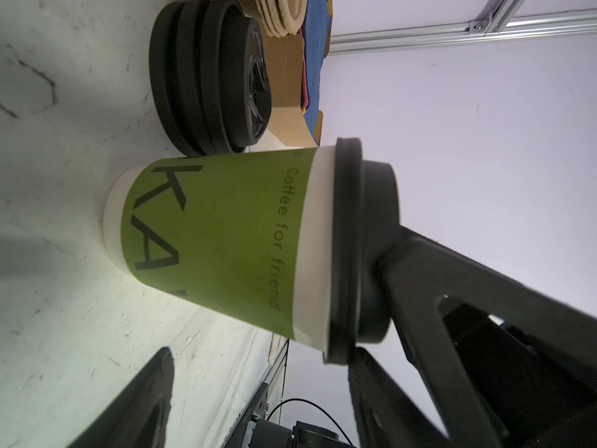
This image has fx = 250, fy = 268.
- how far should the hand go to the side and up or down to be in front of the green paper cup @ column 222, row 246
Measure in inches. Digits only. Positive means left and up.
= (+0.6, +1.5)
